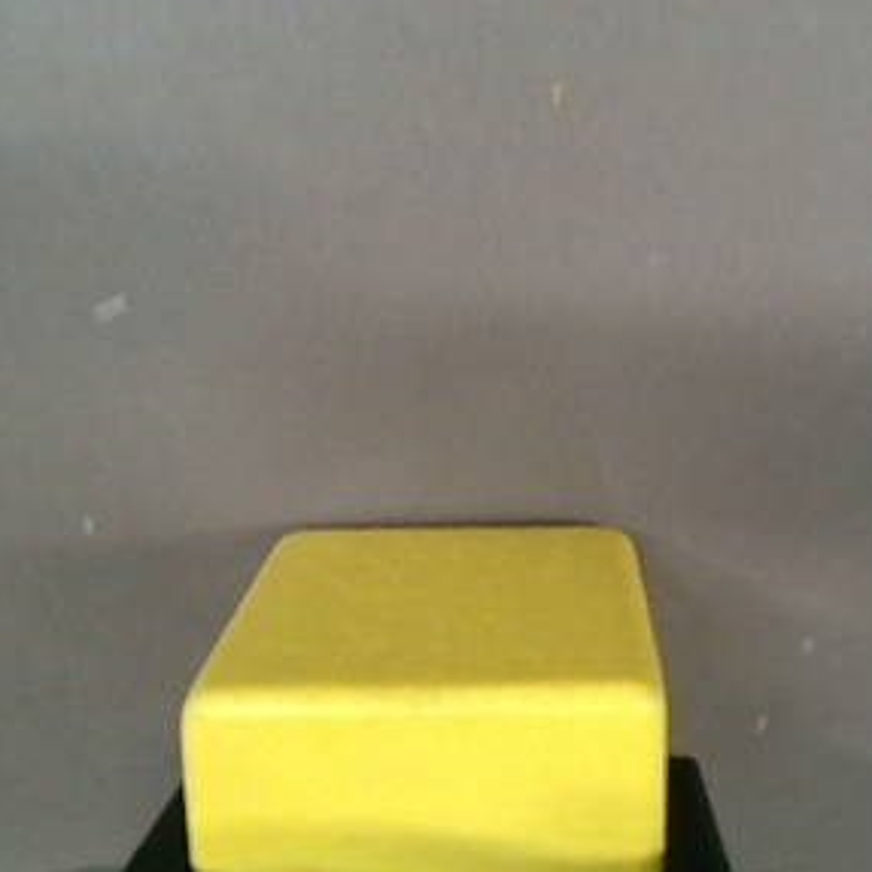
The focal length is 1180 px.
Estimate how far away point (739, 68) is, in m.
0.15
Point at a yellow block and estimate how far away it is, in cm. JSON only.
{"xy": [426, 709], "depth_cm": 12.6}
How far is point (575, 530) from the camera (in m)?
0.17
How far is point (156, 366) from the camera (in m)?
0.16
